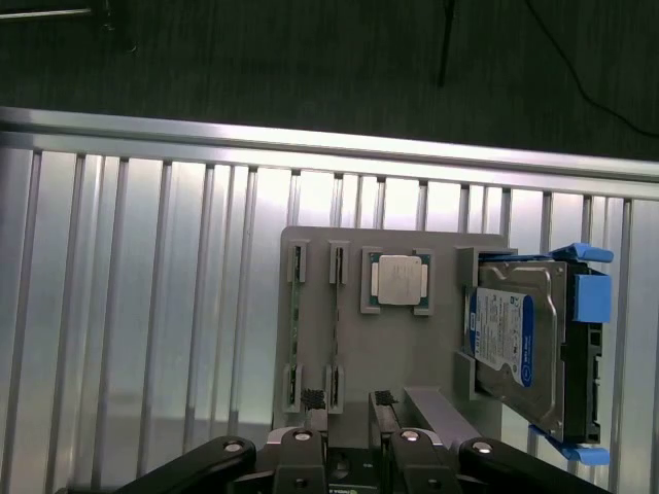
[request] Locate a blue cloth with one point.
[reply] No blue cloth visible.
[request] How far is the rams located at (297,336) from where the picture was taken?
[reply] Approx. 36.2cm.
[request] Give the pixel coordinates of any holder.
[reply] (355,350)
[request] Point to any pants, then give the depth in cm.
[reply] Not found.
